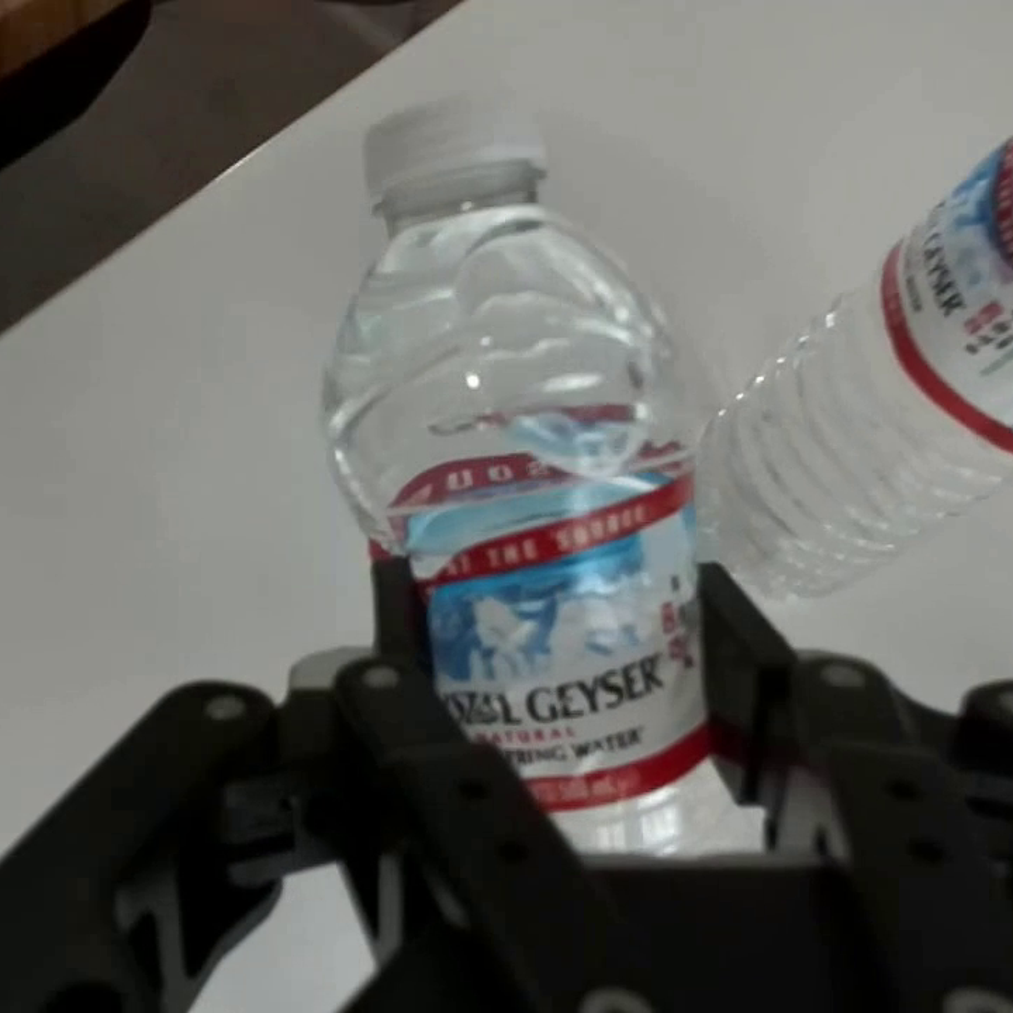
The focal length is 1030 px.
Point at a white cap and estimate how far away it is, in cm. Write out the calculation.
Pixel: (462, 131)
Opposite edges: (363, 158), (536, 126)
Size in the image = √((536 - 363)² + (158 - 126)²) = 176 px
Actual size ≈ 2.9 cm
Distance = focal length × actual size / size in the image = 1030 × 2.9 / 176 = 17.0 cm
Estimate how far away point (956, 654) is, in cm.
32.3
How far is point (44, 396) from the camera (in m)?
0.284
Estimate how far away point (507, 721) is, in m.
0.150
